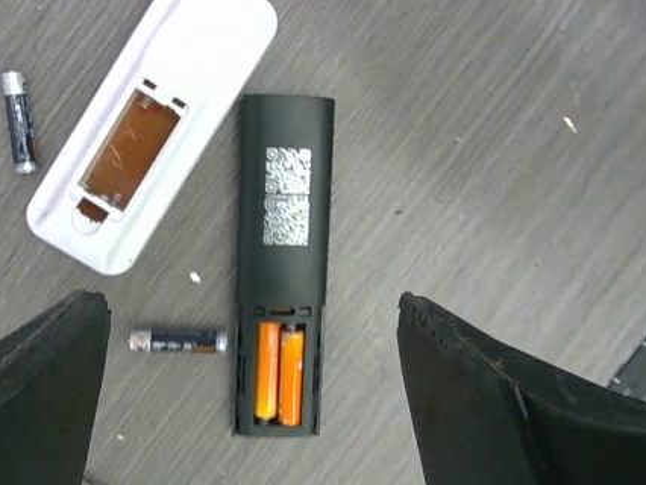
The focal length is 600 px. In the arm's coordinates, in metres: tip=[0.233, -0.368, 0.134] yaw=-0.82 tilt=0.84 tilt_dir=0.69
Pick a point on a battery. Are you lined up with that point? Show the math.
Battery: at (14, 85)
Spot straight below the gripper: (238, 267)
Gap right in the picture ≈ -0.092 m
Gap up in the picture ≈ 0.076 m
Picture right, in the arm's axes = (cos(yaw), sin(yaw)) = (cos(-0.82), sin(-0.82)) = (0.682, -0.731)
Picture up, in the arm's axes = (-sin(yaw), cos(yaw)) = (0.731, 0.682)
Move = gap right × picture right + gap up × picture up = -0.092 × (0.682, -0.731) + 0.076 × (0.731, 0.682) = (-0.007, 0.119) m
New position = tip + move = (0.233, -0.368) + (-0.007, 0.119) = (0.226, -0.249) m
Distance to move = √((-0.007)² + 0.119²) = 0.119 m
Lined up (within 0.02 m)? 0.119 ≥ 0.02, so no
